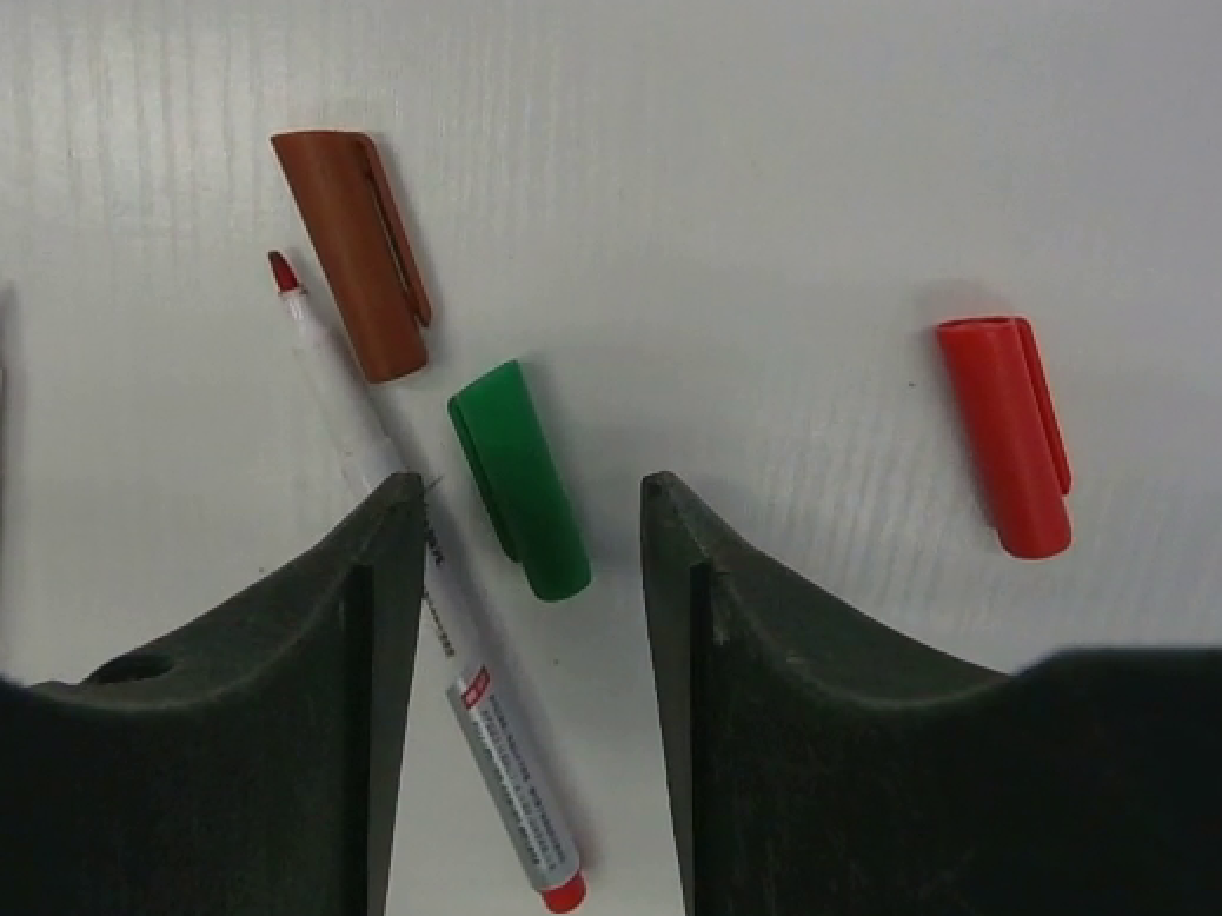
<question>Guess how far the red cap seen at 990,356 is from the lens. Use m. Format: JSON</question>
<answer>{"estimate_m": 0.141}</answer>
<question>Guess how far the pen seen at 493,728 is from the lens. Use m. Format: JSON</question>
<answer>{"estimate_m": 0.168}</answer>
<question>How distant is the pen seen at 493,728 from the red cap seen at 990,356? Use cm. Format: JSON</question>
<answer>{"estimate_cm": 10.6}</answer>
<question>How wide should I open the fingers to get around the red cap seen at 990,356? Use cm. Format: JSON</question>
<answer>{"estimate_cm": 1.4}</answer>
